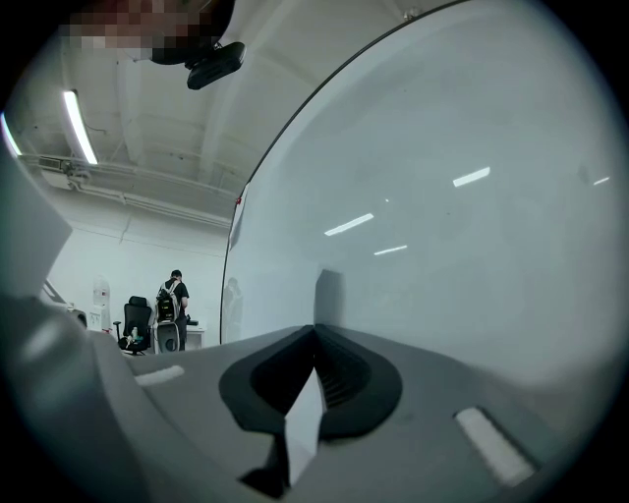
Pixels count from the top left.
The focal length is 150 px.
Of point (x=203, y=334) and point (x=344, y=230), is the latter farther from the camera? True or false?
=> false
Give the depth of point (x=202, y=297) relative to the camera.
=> That's 2348 millimetres.
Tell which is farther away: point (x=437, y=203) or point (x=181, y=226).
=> Point (x=181, y=226), by depth.
